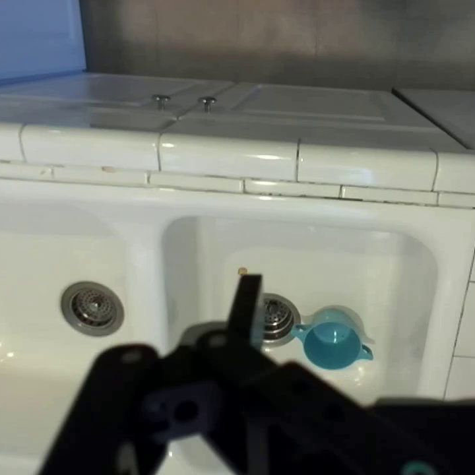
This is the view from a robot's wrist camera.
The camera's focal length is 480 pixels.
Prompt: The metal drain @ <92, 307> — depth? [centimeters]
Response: 90.4 centimeters

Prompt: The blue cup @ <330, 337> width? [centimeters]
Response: 9.9 centimeters

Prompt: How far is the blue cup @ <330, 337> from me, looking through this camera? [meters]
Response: 0.839 meters

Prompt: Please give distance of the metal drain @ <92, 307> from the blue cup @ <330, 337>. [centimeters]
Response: 44.7 centimeters

